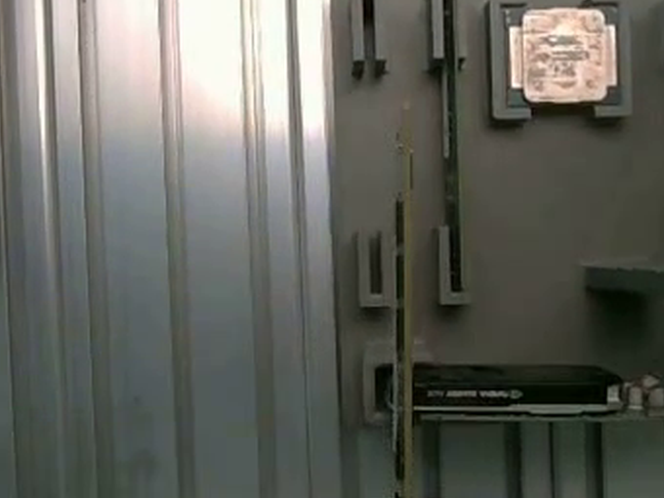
Looking at this photo, what's the depth of pixel <606, 432>? No need to be exact.
About 0.37 m
So how far away from us is pixel <577, 409> in this picture? No need to be exact.
About 0.29 m
Please estimate how far pixel <129, 375> lies from pixel <639, 211>. No need to be exact.
About 0.26 m
